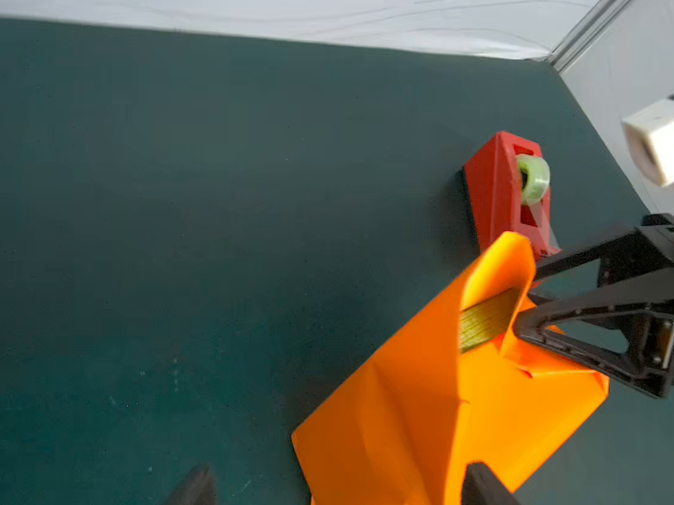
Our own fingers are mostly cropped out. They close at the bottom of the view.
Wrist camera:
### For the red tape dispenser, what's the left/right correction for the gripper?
172 mm to the right.

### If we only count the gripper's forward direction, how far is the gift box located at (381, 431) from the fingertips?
Approximately 71 mm.

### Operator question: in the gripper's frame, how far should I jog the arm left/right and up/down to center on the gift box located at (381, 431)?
19 mm to the right; 58 mm down.

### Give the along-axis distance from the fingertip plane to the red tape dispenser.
Approximately 344 mm.

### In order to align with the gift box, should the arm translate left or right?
Right.

